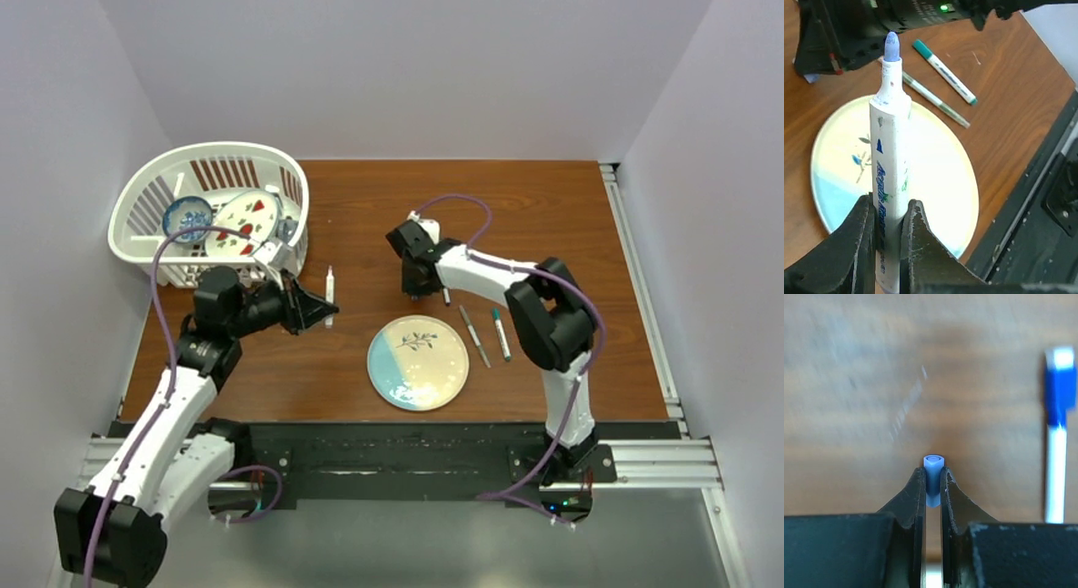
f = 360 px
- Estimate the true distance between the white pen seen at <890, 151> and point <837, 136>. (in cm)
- Close to 26.8 cm.
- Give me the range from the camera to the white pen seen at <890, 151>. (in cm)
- Looks like 11.1 cm.
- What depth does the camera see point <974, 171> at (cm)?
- Estimated at 47.8 cm.
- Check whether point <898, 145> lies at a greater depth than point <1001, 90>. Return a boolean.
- False
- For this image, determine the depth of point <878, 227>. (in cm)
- About 13.0 cm.
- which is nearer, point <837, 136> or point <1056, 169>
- The nearer one is point <837, 136>.
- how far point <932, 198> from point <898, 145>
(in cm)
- 30.4 cm
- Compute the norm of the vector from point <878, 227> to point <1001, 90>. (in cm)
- Close to 48.9 cm.
